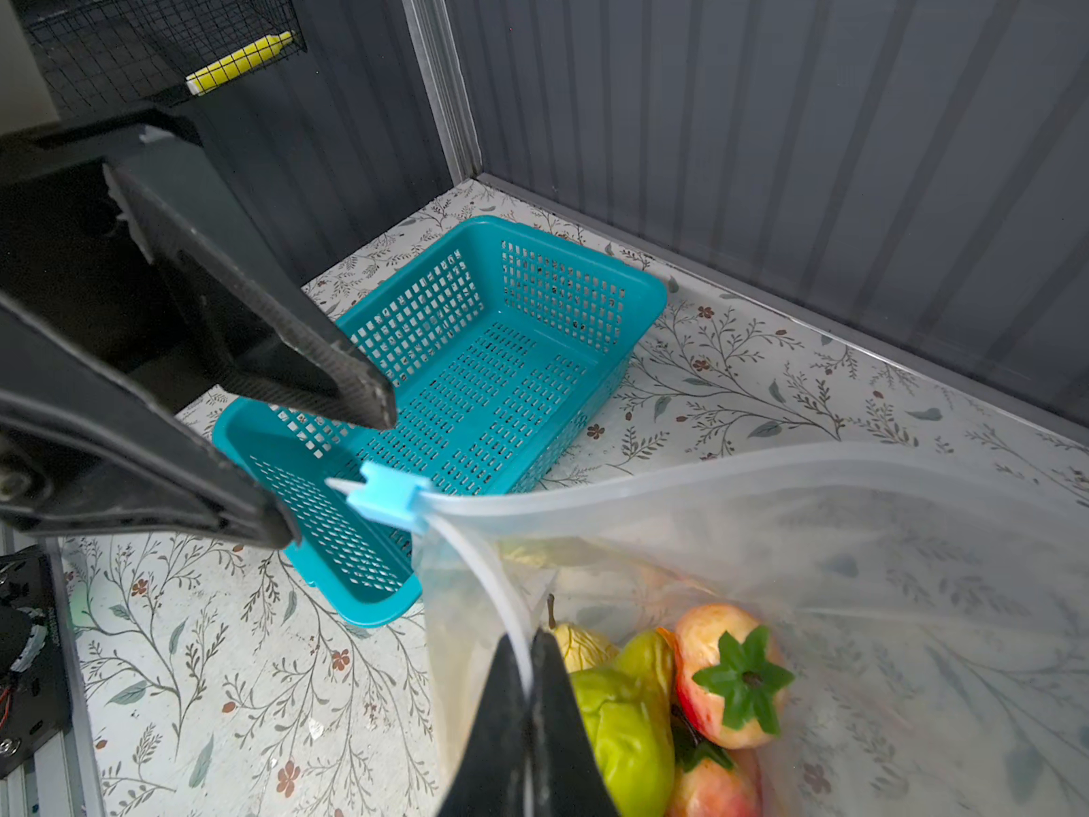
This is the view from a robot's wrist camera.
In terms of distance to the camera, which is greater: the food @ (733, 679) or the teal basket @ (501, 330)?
the teal basket
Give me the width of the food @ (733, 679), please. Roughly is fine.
2 inches
